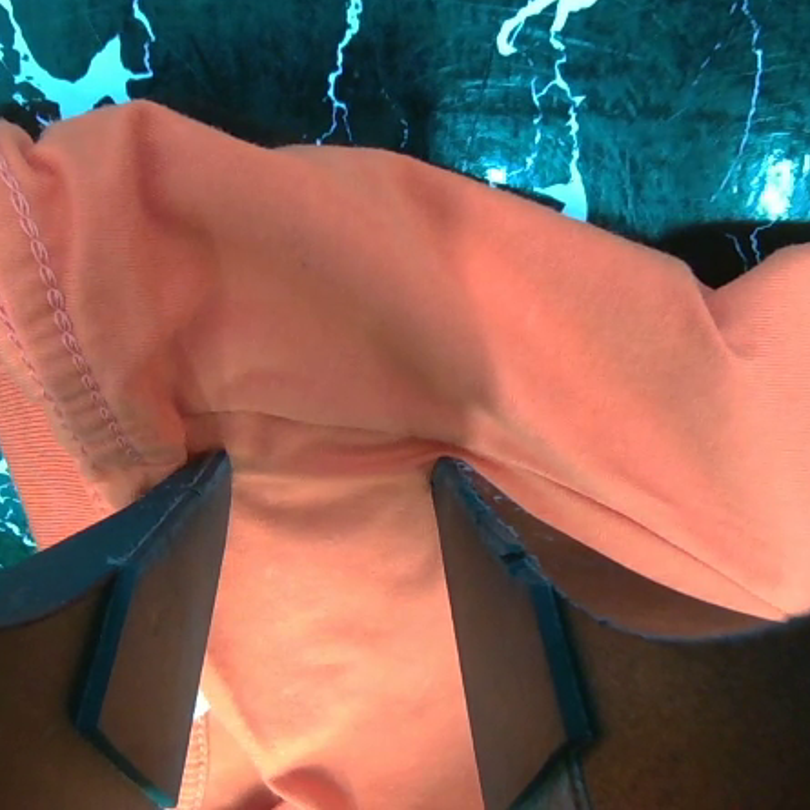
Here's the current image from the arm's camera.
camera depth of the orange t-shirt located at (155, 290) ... 5 inches.
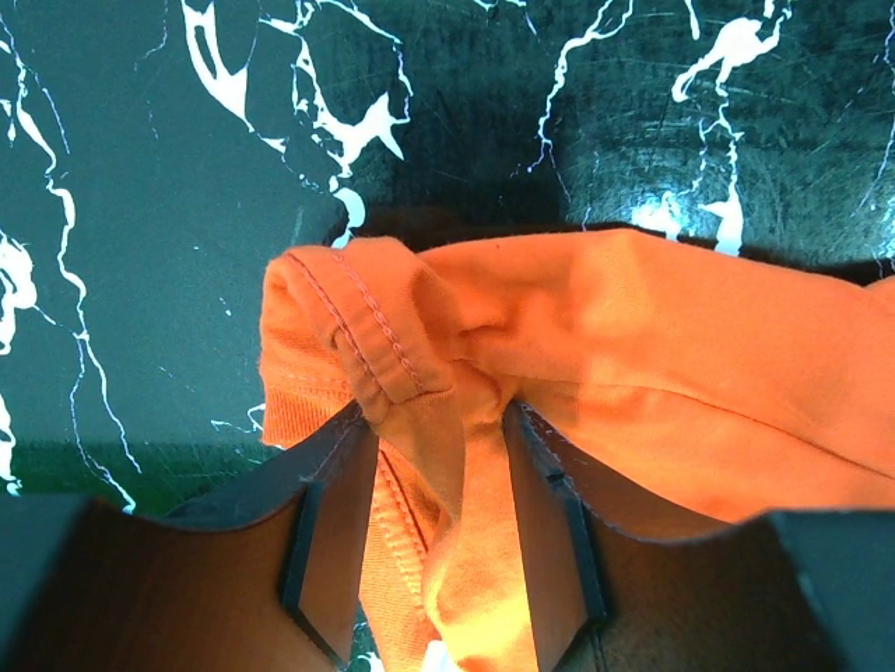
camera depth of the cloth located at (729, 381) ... 5 inches.
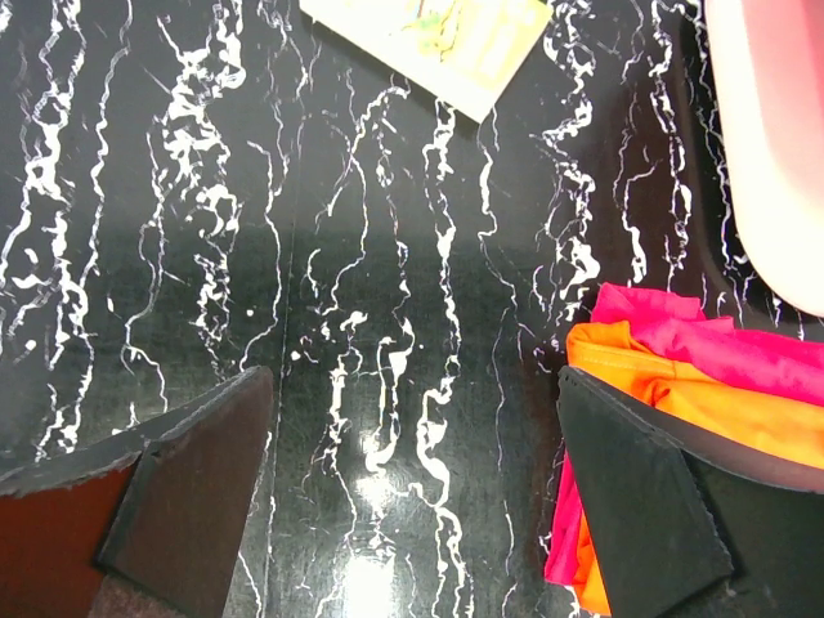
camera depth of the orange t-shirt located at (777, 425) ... 13 inches.
